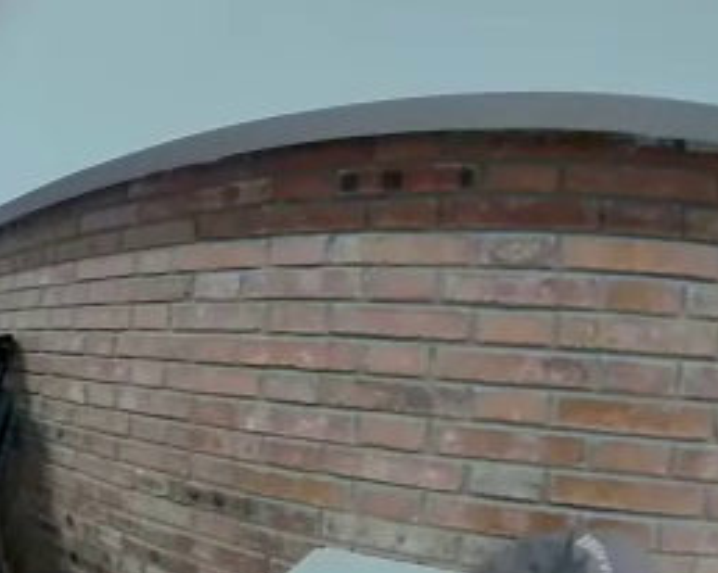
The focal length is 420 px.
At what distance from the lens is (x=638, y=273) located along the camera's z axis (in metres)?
0.521

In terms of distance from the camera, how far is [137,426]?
0.870 meters

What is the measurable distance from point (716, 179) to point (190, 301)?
93.6 centimetres

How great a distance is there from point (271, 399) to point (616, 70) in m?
0.716

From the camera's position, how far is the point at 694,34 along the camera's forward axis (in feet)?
1.370

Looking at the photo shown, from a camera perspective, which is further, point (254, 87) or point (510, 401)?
point (254, 87)

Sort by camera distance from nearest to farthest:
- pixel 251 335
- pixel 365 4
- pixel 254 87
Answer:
1. pixel 365 4
2. pixel 254 87
3. pixel 251 335

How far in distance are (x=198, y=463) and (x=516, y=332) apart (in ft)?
2.148

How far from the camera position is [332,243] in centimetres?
72.4

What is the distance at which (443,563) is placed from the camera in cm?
55.7

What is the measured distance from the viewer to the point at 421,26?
565mm

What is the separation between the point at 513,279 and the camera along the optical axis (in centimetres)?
59.3

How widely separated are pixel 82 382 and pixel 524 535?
1.061 metres

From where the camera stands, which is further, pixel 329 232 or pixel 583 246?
pixel 329 232

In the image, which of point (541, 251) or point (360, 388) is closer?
point (541, 251)

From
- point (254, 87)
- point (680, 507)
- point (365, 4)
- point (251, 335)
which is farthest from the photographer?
point (251, 335)

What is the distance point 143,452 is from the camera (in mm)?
855

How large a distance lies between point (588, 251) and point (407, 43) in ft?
1.265

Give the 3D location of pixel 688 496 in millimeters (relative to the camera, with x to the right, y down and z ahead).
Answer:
(466, 281, 428)

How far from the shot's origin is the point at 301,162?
0.775 meters

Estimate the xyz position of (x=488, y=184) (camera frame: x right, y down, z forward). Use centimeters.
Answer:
(19.2, -16.1, 63.2)

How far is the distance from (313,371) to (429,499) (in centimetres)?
28.7

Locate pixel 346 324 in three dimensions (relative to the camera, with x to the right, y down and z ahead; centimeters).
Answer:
(-2.1, 6.0, 69.0)
